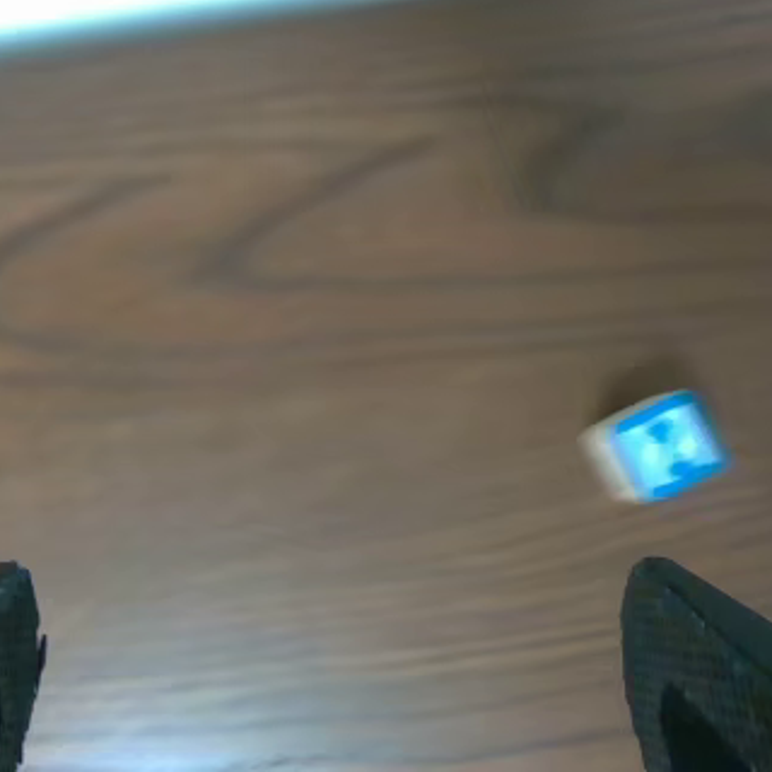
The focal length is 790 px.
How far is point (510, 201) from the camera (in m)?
0.322
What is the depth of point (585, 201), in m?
0.320
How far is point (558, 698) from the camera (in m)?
0.291
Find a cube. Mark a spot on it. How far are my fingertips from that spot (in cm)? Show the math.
Where the fingertips would meet: pixel (316, 621), depth ≈ 9.5 cm
Cube: pixel (654, 449), depth ≈ 27.4 cm
Forward = object depth - fingertip depth = 27.4 - 9.5 = 17.9 cm
Right of the fingertips ≈ 11.8 cm
Down from the fingertips ≈ 0.6 cm
Total distance = sqrt(forward^2 + right^2 + down^2) = sqrt(17.9^2 + 11.8^2 + 0.6^2) = 21.4 cm
